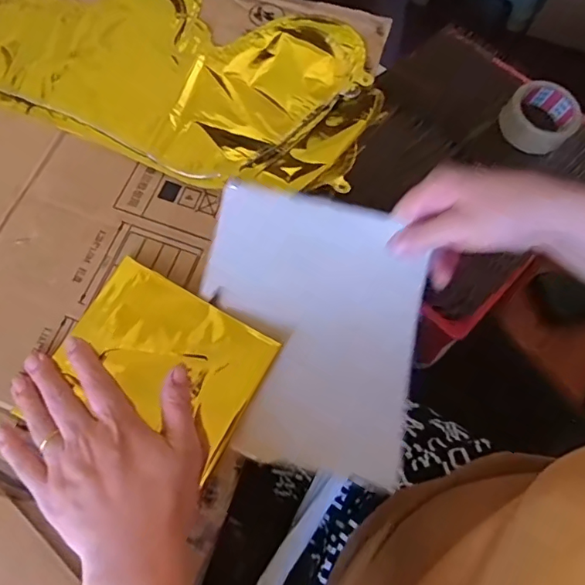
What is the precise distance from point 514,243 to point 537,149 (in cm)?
50.8

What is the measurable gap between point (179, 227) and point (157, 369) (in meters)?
0.12

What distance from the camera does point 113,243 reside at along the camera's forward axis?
0.41m

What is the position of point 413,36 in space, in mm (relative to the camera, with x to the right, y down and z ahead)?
(427, -912, 1828)

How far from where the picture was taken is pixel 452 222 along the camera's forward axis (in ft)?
1.25

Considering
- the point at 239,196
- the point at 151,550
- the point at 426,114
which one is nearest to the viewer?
the point at 151,550

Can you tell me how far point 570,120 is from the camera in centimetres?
81.5

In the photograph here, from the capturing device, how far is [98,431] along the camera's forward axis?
1.057 feet

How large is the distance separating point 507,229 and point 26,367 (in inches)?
13.82

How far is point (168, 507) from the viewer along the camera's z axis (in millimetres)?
300

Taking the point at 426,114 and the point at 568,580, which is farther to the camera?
the point at 426,114

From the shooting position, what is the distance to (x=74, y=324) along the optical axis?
382mm

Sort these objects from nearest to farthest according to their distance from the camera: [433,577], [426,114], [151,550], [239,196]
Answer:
[151,550] → [433,577] → [239,196] → [426,114]

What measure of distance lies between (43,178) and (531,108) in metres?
0.72

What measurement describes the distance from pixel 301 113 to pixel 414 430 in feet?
1.12

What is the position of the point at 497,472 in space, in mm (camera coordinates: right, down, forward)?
(162, 142, 445)

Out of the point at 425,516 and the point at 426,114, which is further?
the point at 426,114

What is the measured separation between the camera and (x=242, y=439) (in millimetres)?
368

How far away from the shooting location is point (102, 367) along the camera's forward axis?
0.35 meters

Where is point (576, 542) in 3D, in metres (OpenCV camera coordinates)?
(0.121, 0.107, 0.245)

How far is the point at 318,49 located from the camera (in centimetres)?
51.4

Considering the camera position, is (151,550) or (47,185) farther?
(47,185)

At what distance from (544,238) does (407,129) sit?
48.2 centimetres
